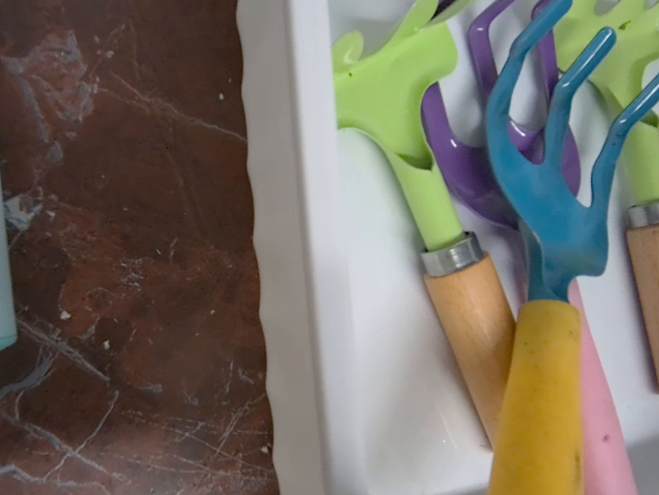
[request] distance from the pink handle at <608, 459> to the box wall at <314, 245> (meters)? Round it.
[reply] 0.18 m
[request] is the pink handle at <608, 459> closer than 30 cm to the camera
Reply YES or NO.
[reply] YES
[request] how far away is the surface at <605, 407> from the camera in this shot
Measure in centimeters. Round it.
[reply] 21 cm
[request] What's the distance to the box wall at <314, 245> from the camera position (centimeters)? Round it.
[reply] 9 cm
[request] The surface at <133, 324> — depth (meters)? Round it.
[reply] 0.14 m
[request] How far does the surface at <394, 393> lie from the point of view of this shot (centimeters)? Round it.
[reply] 19 cm
